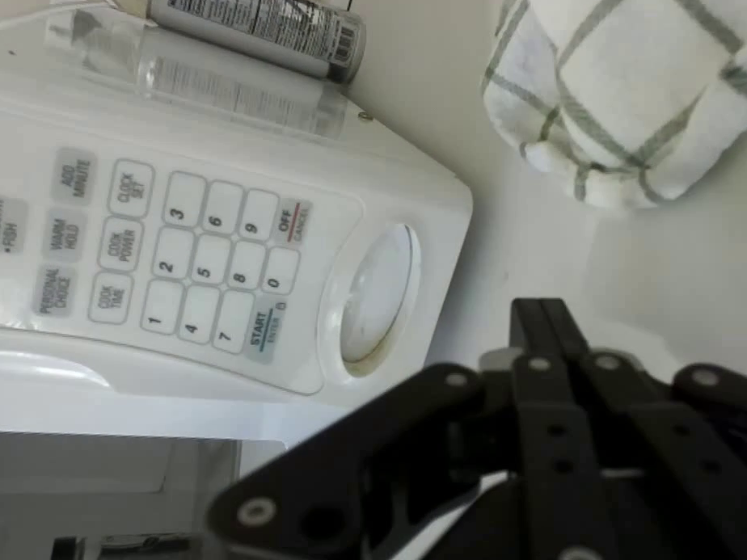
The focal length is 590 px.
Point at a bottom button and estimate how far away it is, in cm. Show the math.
Position in the image: (163, 298)
Edges: (155, 332), (168, 281)
Apparent size = sqrt((168 - 155)**2 + (332 - 281)**2) = 53 px
Physical size ~ 1.9 cm
Depth = focal length * physical size / apparent size = 590 * 1.9 / 53 = 21.2 cm
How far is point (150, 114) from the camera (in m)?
0.191
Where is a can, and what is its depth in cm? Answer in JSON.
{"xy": [235, 13], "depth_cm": 46.5}
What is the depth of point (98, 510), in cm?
295.9
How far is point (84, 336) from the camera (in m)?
0.201
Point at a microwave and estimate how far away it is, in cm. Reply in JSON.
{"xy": [185, 233], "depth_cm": 20.3}
